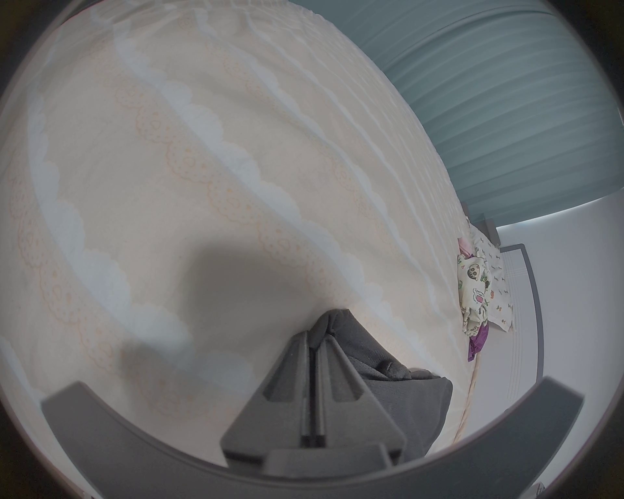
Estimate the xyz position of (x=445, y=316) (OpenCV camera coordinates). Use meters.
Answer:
(0.229, 0.114, 0.227)

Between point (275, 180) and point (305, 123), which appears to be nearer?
point (275, 180)

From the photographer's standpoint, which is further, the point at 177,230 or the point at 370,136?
the point at 370,136

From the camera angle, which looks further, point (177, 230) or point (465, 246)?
point (465, 246)

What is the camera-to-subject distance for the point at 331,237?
98 mm

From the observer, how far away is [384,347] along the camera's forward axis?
0.368 feet

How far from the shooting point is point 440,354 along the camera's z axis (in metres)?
0.201

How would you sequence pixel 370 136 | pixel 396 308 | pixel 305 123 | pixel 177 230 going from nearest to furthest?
1. pixel 177 230
2. pixel 305 123
3. pixel 396 308
4. pixel 370 136

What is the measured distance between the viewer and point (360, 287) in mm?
106

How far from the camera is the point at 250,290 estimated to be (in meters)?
0.066

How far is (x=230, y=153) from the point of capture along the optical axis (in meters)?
0.069

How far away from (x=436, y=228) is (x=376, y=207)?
0.226 metres

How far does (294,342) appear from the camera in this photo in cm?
7.4

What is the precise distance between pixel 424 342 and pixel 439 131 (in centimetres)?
149.9

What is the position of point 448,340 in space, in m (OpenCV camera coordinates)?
(0.252, 0.168, 0.231)

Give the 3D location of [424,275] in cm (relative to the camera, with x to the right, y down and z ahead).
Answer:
(13.9, 3.3, 18.1)

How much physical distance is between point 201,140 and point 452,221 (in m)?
0.639

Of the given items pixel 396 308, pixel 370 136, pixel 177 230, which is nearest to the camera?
pixel 177 230

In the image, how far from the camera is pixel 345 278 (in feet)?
0.326

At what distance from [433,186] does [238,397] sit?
1.622 ft

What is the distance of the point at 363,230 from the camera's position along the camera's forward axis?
11.8 cm

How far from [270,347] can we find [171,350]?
0.039 metres

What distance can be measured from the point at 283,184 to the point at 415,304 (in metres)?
0.170
